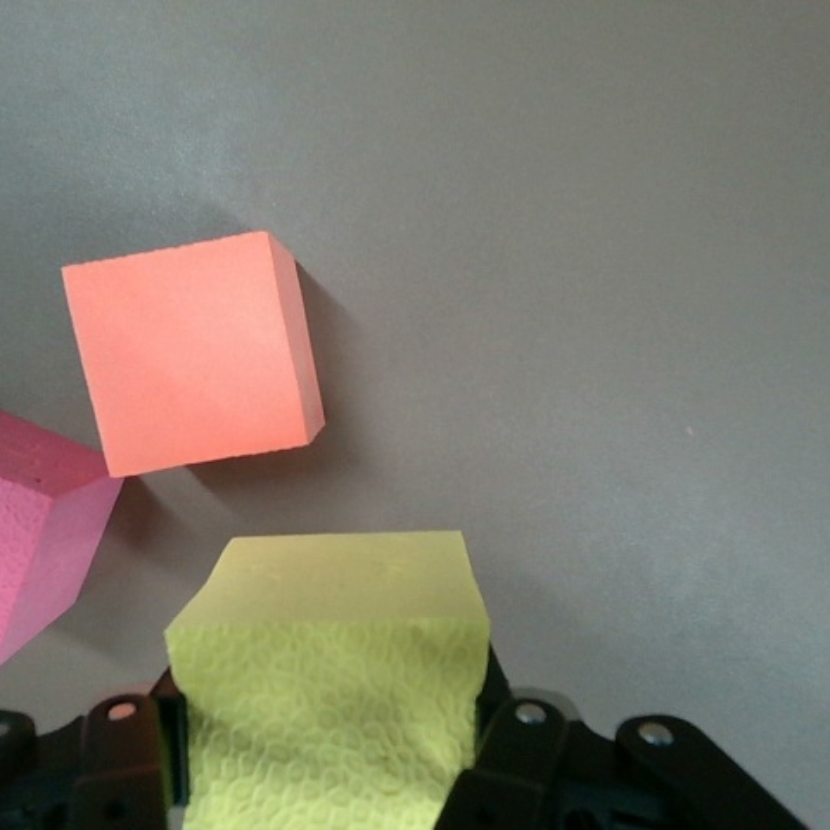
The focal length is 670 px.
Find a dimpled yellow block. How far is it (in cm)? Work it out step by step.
Position in the image: (327, 652)
Edge pixels: (180, 688), (482, 678)
Size in pixels = √((482 - 180)² + (688 - 678)²) = 302 px
True size ≈ 5.7 cm
Distance = focal length · true size / size in pixels = 670 · 5.7 / 302 = 12.6 cm
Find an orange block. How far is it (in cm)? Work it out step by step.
Position in the image: (192, 336)
Edge pixels: (175, 248), (213, 459)
Size in pixels = √((213 - 175)² + (459 - 248)²) = 214 px
True size ≈ 6.1 cm
Distance = focal length · true size / size in pixels = 670 · 6.1 / 214 = 19.1 cm
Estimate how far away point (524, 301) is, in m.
0.248
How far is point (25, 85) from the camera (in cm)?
24.1
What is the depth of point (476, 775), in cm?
9.1
